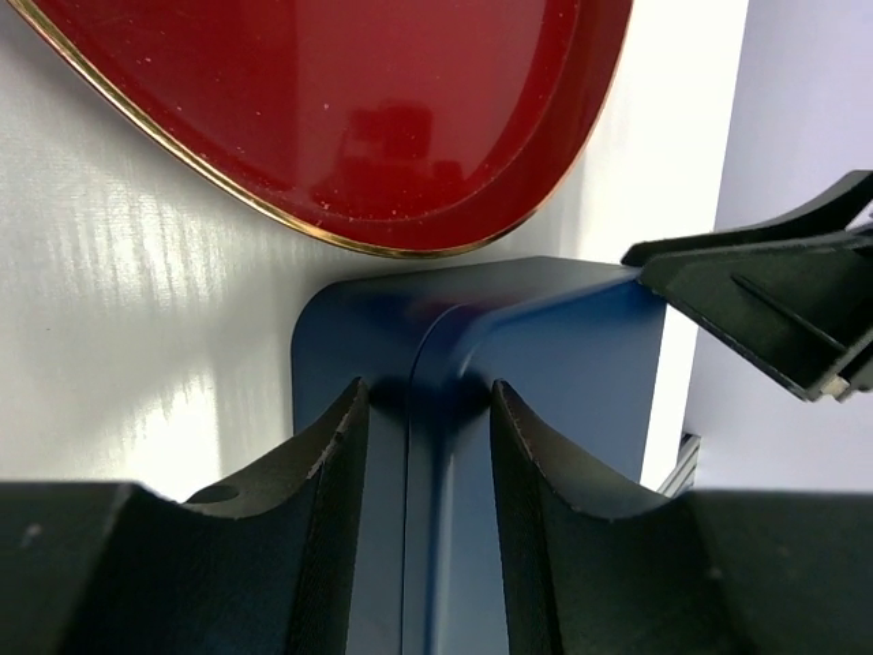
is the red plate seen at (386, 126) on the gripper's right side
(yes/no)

no

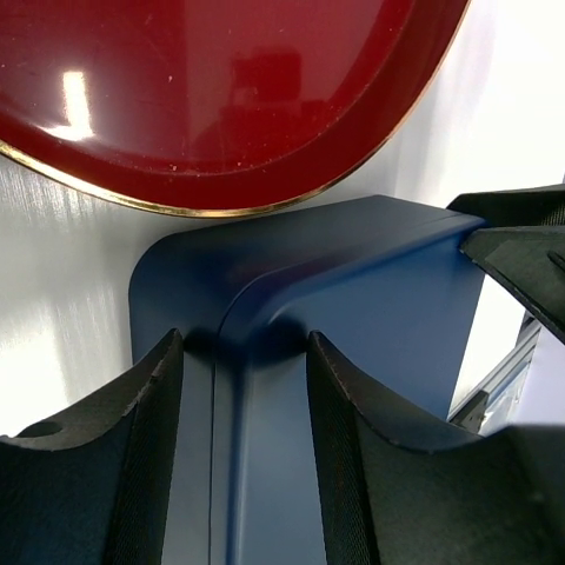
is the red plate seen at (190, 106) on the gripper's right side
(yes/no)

no

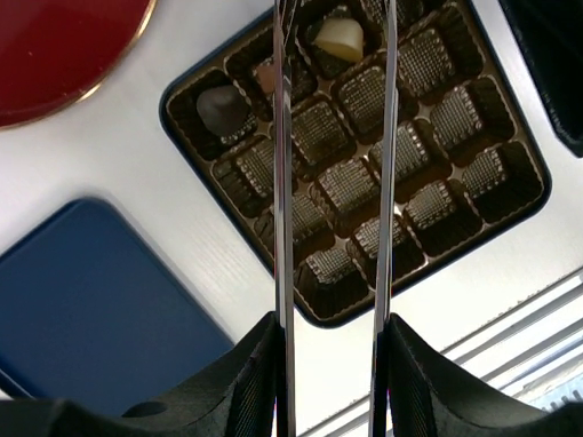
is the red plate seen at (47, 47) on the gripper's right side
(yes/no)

no

